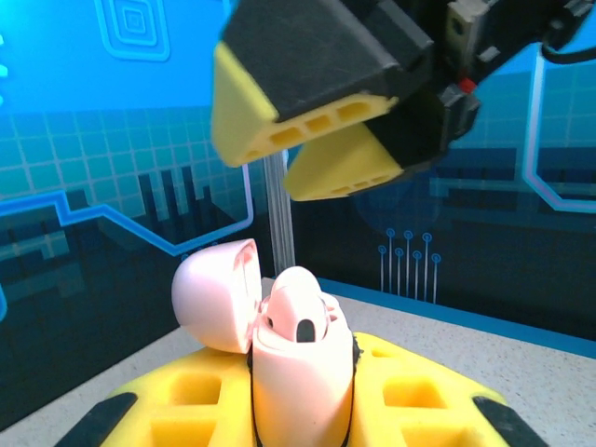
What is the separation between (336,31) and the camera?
0.099m

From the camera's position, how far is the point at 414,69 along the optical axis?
0.337ft

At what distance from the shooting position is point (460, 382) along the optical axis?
63mm

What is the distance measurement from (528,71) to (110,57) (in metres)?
0.624

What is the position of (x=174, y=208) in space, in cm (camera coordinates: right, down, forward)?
(-22.6, -2.7, 66.3)

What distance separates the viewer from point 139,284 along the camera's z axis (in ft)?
2.032

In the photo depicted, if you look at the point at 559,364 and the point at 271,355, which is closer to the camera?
the point at 271,355

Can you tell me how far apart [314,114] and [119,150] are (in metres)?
0.556

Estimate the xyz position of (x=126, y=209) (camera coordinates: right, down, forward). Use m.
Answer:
(-0.281, -0.023, 0.590)

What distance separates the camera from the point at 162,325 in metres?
0.663

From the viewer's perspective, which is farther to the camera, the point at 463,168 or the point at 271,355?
the point at 463,168

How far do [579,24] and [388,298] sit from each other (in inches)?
25.86

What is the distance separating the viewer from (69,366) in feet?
1.771

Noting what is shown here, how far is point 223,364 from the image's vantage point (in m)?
0.069

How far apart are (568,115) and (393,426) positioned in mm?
616

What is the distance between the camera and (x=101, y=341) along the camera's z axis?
57.5 centimetres

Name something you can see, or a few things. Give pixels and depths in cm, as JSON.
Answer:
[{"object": "pink charging case", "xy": [303, 391], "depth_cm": 6.2}, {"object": "pale pink earbud", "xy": [296, 312], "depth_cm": 6.6}]

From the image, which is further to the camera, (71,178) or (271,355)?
(71,178)
